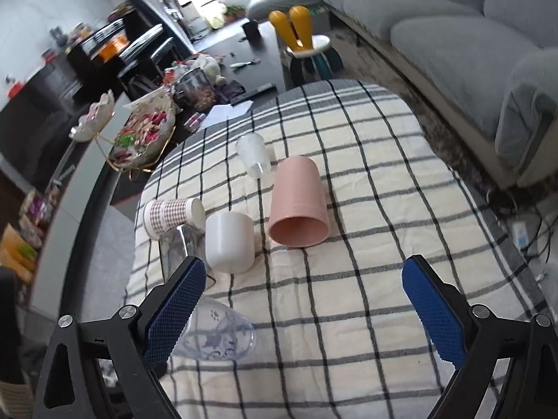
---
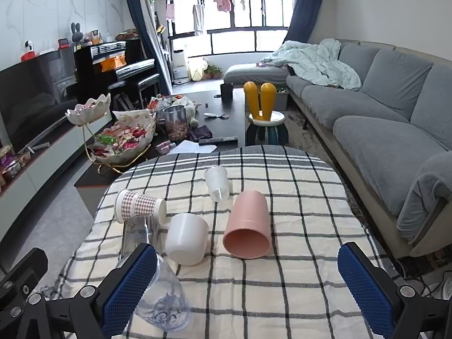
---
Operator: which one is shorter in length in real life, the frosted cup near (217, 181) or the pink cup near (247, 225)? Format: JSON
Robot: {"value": "frosted cup"}
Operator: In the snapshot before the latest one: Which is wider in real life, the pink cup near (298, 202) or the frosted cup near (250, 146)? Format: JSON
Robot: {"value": "pink cup"}
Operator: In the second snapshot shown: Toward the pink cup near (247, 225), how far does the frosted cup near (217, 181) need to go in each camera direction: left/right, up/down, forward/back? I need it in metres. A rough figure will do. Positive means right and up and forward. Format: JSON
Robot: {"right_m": 0.06, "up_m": -0.06, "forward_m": -0.14}
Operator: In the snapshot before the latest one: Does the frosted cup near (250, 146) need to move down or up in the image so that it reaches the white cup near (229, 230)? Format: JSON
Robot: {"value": "down"}
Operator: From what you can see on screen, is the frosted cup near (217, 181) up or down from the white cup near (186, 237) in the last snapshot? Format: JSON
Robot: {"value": "up"}
